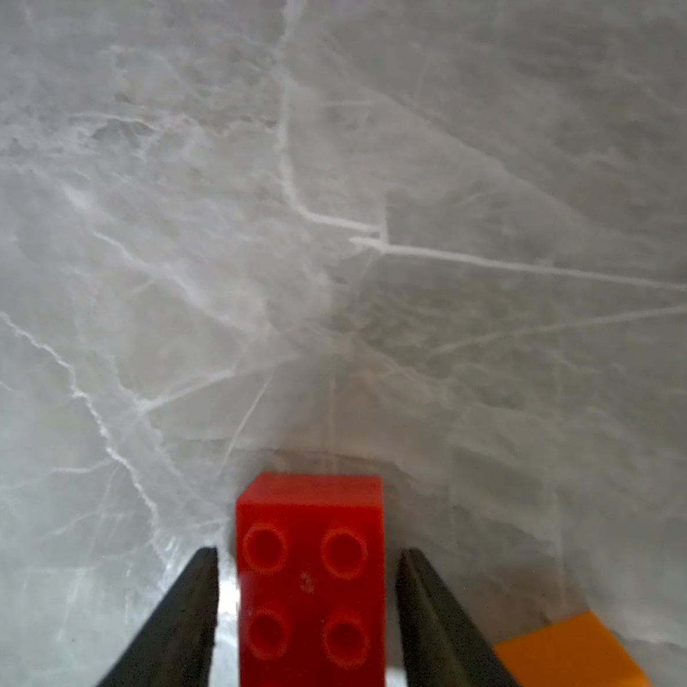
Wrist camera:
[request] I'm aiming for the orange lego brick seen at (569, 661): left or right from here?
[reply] right
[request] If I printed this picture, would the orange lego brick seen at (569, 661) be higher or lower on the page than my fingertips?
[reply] lower
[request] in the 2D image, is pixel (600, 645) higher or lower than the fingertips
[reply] lower
